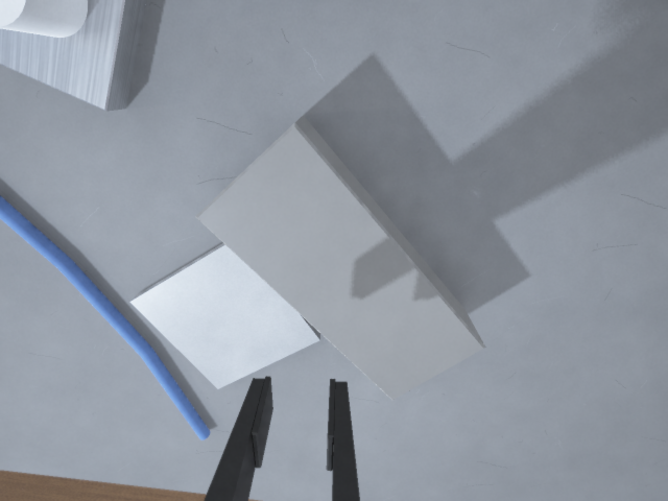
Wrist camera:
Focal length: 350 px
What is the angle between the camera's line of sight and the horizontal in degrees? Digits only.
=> 64
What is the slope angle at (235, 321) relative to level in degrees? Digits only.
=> 0
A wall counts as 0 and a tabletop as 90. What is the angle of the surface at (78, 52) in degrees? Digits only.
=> 90
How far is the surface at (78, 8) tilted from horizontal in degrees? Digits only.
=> 90
